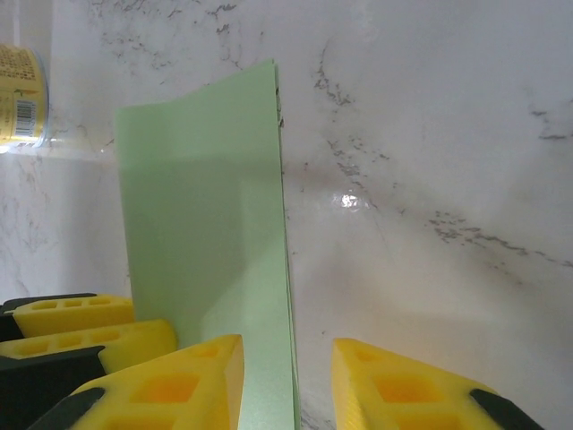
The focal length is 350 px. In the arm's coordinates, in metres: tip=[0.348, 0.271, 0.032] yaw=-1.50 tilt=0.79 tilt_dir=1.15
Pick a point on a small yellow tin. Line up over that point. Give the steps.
Small yellow tin: at (24, 109)
Where the gripper would land: (329, 332)
Gap right in the image ≈ -0.248 m
Gap up in the image ≈ 0.100 m
Image right, in the arm's axes = (cos(yaw), sin(yaw)) = (cos(-1.50), sin(-1.50)) = (0.071, -0.997)
Image up, in the arm's axes = (-sin(yaw), cos(yaw)) = (0.997, 0.071)
Move = gap right · image right + gap up · image up = -0.248 · (0.071, -0.997) + 0.100 · (0.997, 0.071) = (0.082, 0.254) m
New position = tip + move = (0.348, 0.271) + (0.082, 0.254) = (0.430, 0.525) m
Distance to move = √(0.082² + 0.254²) = 0.267 m
Already lined up (within 0.02 m)? 0.267 ≥ 0.02, so no
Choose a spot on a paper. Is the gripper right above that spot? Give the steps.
Paper: at (200, 154)
Where the gripper would land: (329, 332)
Gap right in the image ≈ -0.061 m
Gap up in the image ≈ 0.057 m
Image right, in the arm's axes = (cos(yaw), sin(yaw)) = (cos(-1.50), sin(-1.50)) = (0.071, -0.997)
Image up, in the arm's axes = (-sin(yaw), cos(yaw)) = (0.997, 0.071)
Move = gap right · image right + gap up · image up = -0.061 · (0.071, -0.997) + 0.057 · (0.997, 0.071) = (0.052, 0.065) m
New position = tip + move = (0.348, 0.271) + (0.052, 0.065) = (0.400, 0.336) m
Distance to move = √(0.052² + 0.065²) = 0.083 m
Lined up (within 0.02 m)? 0.083 ≥ 0.02, so no
